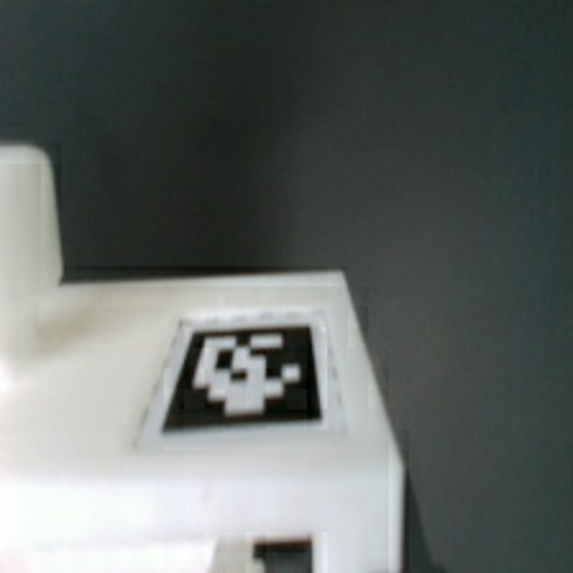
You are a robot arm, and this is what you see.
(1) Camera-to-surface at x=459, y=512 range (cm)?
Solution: I'd estimate 15.9 cm.
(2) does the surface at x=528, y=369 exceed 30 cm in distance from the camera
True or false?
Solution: false
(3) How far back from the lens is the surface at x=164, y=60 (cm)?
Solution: 11.4 cm or so.
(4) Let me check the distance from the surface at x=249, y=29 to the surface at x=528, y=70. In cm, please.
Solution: About 8.4 cm.
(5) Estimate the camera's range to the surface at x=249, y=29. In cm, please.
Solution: Around 11.4 cm.
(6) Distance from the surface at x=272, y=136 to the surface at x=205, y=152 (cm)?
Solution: The distance is about 2.0 cm.
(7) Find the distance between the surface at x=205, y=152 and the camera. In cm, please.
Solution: It's roughly 12.0 cm from the lens.
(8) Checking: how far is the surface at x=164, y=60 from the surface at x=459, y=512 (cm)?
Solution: roughly 14.0 cm
